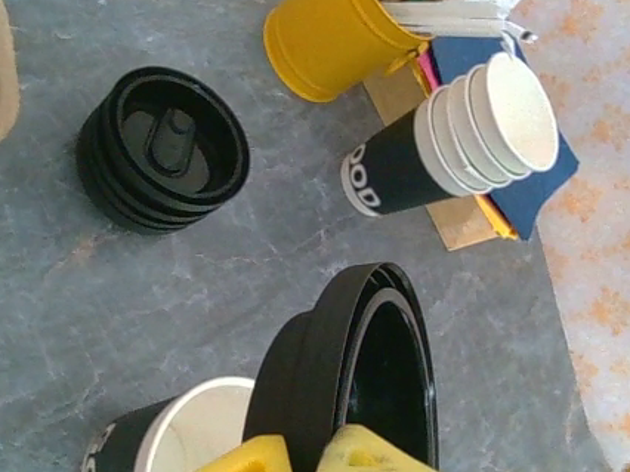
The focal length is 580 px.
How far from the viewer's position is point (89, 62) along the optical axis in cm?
37.8

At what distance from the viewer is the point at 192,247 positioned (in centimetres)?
39.4

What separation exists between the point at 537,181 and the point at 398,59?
0.230 m

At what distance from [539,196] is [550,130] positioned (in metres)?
0.176

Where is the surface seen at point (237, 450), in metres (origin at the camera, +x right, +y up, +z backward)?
(-0.011, -0.031, -0.082)

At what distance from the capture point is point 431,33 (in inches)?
16.84

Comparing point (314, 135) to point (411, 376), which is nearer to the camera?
point (411, 376)

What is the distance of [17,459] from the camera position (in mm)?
293

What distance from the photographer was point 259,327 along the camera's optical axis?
16.23 inches

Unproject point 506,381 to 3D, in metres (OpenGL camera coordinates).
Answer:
(0.197, -0.149, -0.596)

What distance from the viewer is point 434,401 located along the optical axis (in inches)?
6.42

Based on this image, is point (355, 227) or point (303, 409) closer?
point (303, 409)

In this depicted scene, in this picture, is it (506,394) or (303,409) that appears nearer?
(303,409)

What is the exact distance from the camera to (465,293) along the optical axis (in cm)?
58.4

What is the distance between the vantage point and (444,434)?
0.511m

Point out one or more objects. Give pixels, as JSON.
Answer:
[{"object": "black lid", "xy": [357, 364]}]

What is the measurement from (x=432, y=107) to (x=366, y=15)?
8.1cm

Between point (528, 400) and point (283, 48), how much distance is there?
43.5 cm
